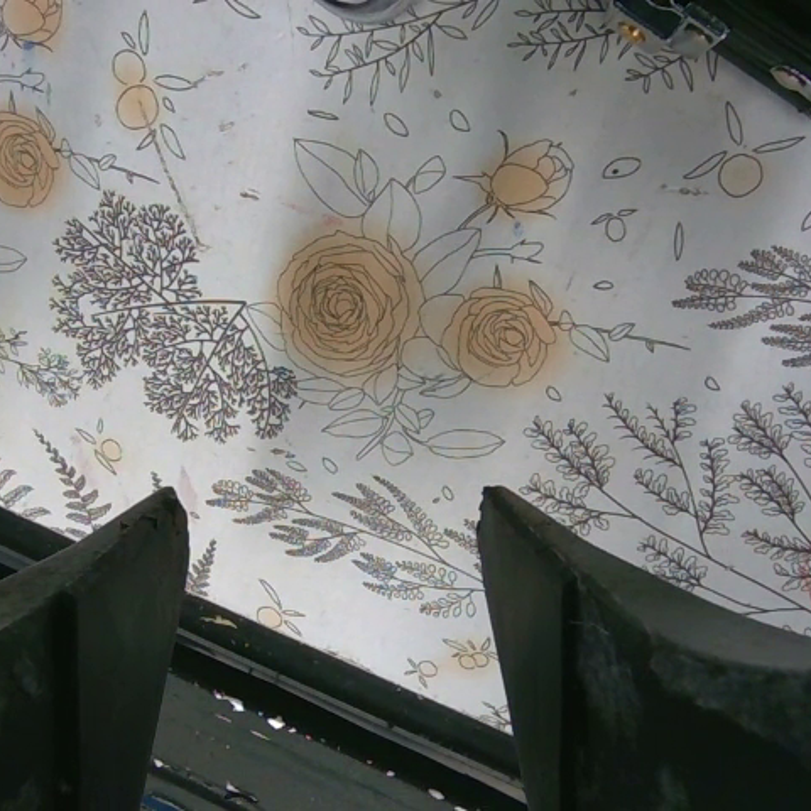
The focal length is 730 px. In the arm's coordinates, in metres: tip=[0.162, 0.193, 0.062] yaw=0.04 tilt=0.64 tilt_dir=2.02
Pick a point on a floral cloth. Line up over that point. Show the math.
Floral cloth: at (352, 271)
Spot straight below the gripper: (394, 420)
Error right in the picture ≈ -0.011 m
Error up in the picture ≈ 0.040 m
Picture right, in the arm's axes = (cos(yaw), sin(yaw)) = (cos(0.04), sin(0.04)) = (0.999, 0.040)
Picture up, in the arm's axes = (-sin(yaw), cos(yaw)) = (-0.040, 0.999)
Move = error right · picture right + error up · picture up = -0.011 · (0.999, 0.040) + 0.040 · (-0.040, 0.999) = (-0.013, 0.040) m
Target = tip + move = (0.162, 0.193) + (-0.013, 0.040) = (0.149, 0.233) m
Length of the move = √((-0.013)² + 0.040²) = 0.042 m
Lined up before the move (within 0.02 m)? 0.042 ≥ 0.02, so no
